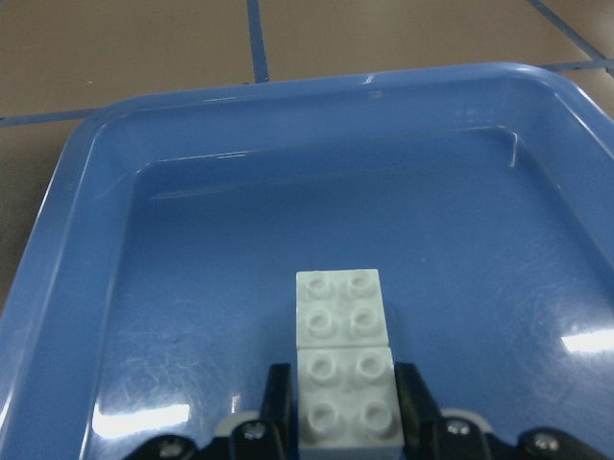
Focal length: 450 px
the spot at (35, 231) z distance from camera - 180 mm.
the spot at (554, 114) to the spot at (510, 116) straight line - 28 mm.
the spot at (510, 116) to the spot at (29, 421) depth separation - 118 mm.
